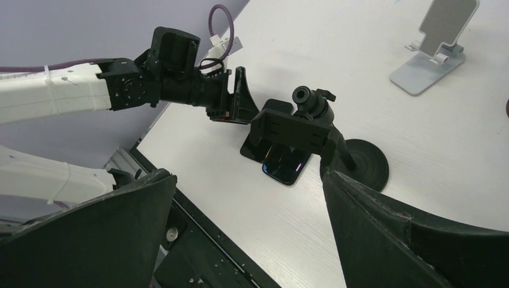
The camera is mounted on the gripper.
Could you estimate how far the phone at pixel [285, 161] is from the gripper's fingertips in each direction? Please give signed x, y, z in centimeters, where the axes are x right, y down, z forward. (6.7, 1.9, 35.7)
